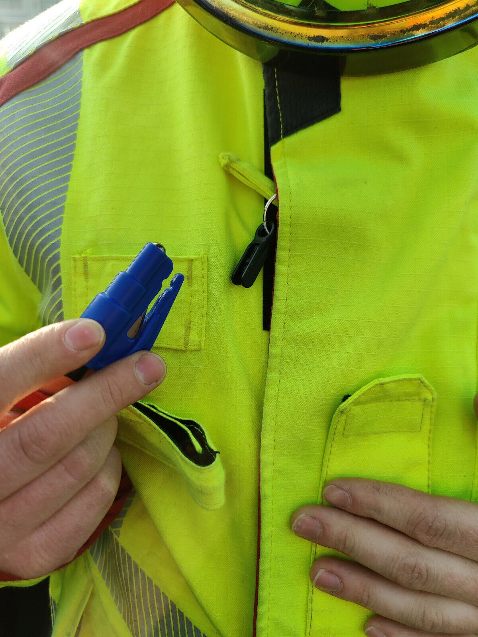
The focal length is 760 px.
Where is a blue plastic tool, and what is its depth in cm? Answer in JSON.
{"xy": [134, 305], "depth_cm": 31.4}
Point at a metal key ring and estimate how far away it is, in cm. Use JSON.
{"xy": [266, 210], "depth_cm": 37.5}
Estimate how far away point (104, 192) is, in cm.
38.4
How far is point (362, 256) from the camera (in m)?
0.373
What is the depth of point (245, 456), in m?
0.376
